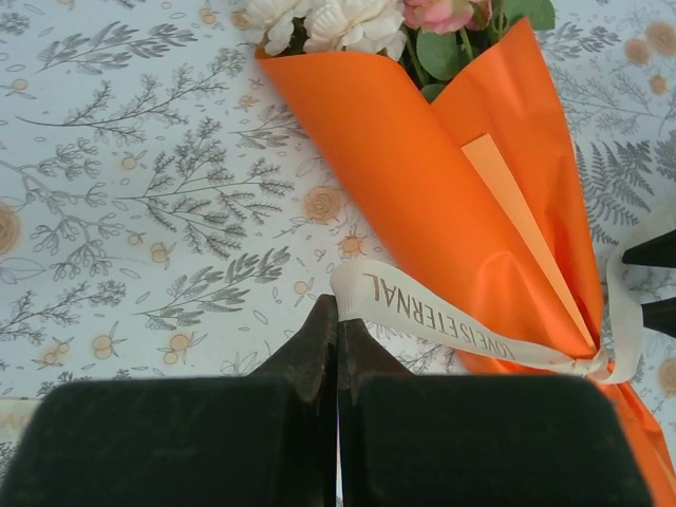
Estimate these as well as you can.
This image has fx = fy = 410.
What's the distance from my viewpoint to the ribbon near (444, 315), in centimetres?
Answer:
The depth is 17.1 cm.
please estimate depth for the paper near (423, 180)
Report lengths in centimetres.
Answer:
The camera is 25.5 cm from the paper near (423, 180).
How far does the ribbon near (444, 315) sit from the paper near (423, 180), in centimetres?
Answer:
I'd say 11.1 cm.
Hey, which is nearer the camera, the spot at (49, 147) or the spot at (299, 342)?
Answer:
The spot at (299, 342) is nearer the lens.
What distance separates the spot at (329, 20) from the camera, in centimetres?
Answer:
The camera is 26.1 cm from the spot at (329, 20).
